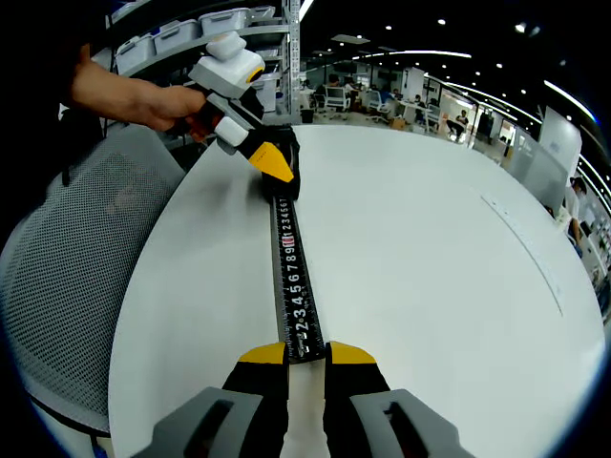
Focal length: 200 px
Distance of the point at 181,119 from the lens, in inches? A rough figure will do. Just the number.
7

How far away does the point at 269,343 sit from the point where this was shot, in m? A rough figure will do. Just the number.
0.13

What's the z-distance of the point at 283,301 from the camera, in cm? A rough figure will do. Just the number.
14

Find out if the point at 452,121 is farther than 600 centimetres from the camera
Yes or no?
No.

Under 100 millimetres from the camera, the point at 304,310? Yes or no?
No.

